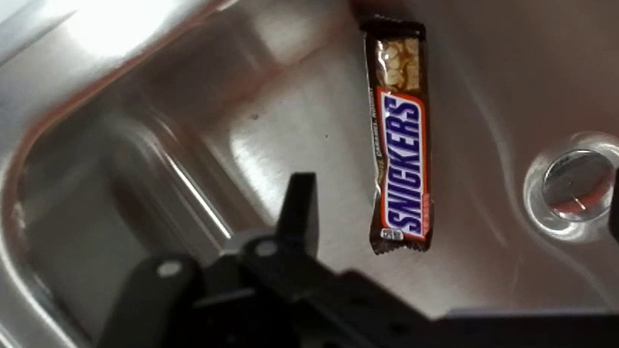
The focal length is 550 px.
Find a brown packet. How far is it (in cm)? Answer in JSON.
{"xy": [395, 38], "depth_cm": 27.5}
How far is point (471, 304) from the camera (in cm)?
33.6
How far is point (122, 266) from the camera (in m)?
0.255
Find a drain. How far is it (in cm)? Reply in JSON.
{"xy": [568, 184], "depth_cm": 31.7}
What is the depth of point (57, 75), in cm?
18.8
